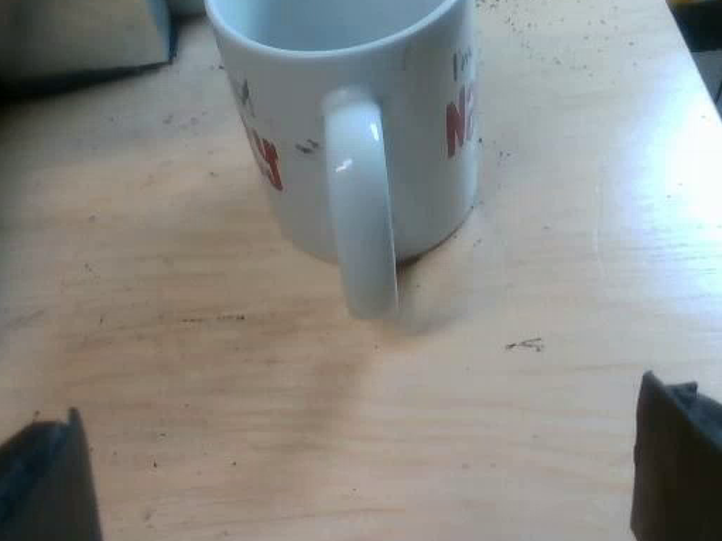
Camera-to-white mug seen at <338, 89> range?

about 0.243 meters

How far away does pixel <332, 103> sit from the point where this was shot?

about 0.243 meters

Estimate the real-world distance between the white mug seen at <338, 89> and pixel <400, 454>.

about 0.109 meters

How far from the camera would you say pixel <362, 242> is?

about 0.235 meters

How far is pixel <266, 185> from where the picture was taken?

about 0.302 meters

